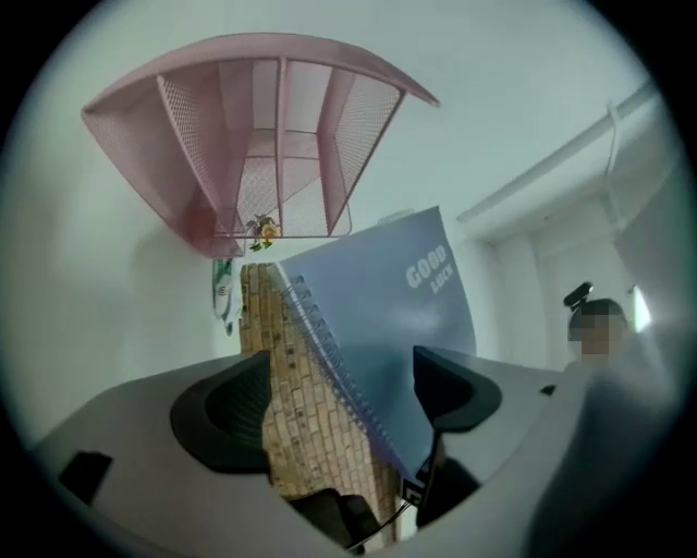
<question>Find the distance between the surface at column 398, row 206 and the camera. A rough figure will do.</question>
<answer>81cm</answer>
<question>Which has the larger distance to the camera, the surface at column 463, row 170 or the surface at column 254, row 276?</question>
<answer>the surface at column 254, row 276</answer>
<question>Give me the depth of the surface at column 245, row 257. A rough figure will do.</question>
<answer>76cm</answer>
<question>distance the surface at column 254, row 276 and the surface at column 308, row 376
A rough figure will do.</question>
<answer>60cm</answer>
<question>Now find how far the surface at column 398, row 206 is from the surface at column 245, row 257. A rough figure will do.</question>
<answer>83cm</answer>
